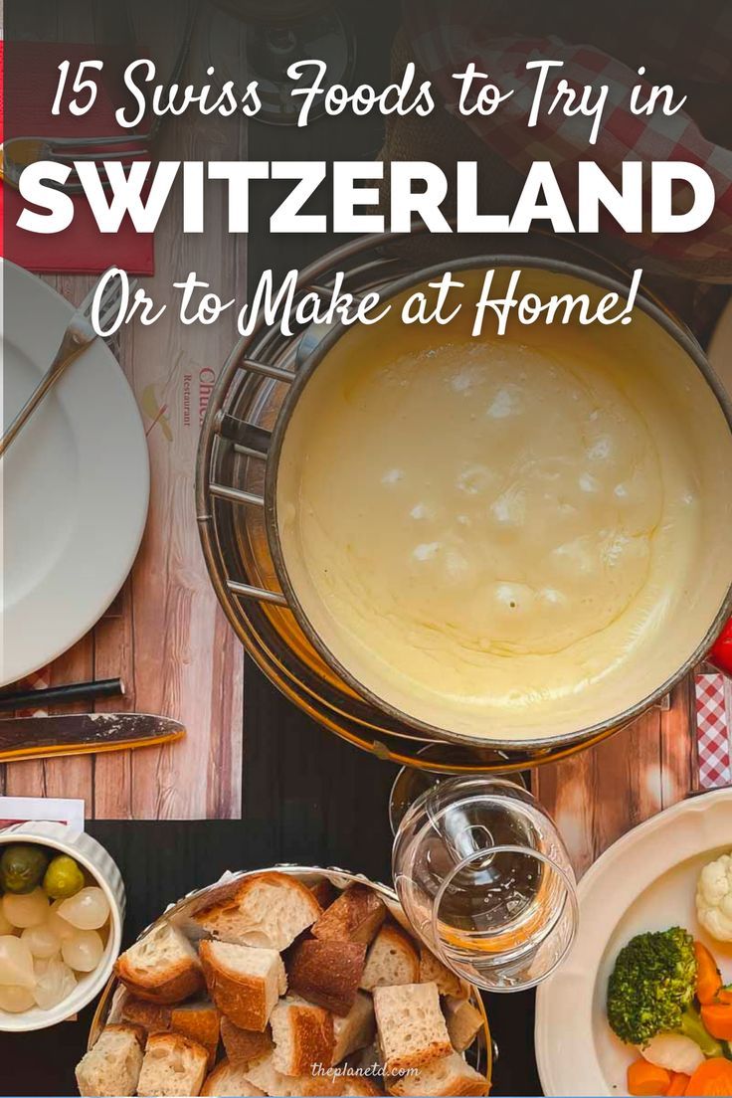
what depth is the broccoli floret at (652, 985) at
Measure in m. Maybe 0.850 m.
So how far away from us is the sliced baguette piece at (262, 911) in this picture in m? About 0.806 m.
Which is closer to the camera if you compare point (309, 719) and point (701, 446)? Point (701, 446) is closest.
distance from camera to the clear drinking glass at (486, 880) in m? Roughly 0.821 m.
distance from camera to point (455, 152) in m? The depth is 0.809 m.
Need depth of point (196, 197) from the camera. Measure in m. The depth is 0.867 m.
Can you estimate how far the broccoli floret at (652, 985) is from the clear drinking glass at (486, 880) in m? Straight line: 0.115 m.
